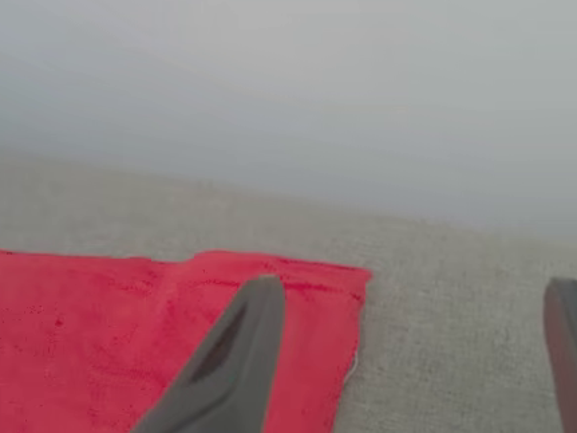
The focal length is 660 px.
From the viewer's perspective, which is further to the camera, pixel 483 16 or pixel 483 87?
pixel 483 87

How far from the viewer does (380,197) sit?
0.55m

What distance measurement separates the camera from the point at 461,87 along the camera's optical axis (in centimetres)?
43.2

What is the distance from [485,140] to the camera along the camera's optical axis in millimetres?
462

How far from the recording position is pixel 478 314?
0.29m

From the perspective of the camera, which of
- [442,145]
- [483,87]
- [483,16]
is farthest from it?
[442,145]

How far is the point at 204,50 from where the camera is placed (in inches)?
19.39

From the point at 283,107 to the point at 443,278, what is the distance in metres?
0.24

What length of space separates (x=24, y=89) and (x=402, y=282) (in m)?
0.42

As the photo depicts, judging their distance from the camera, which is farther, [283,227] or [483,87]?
[483,87]

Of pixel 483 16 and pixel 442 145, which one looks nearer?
pixel 483 16

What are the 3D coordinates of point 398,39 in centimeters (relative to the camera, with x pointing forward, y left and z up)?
(42.1, -7.1, 11.4)

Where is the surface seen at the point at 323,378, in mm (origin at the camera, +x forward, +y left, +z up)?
(273, -15, -67)

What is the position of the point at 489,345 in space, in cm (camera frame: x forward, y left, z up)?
(28.1, -8.8, -5.7)

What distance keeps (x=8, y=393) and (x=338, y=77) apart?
284 mm

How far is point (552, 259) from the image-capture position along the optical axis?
0.32m

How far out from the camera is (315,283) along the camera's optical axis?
29.8 cm

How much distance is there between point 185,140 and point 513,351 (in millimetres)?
377

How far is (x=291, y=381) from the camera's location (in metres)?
0.27

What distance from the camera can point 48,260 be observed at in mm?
334

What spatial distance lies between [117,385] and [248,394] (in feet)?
0.71

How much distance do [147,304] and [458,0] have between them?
24.4cm

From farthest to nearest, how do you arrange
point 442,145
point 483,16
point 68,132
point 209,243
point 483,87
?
point 68,132, point 442,145, point 483,87, point 483,16, point 209,243
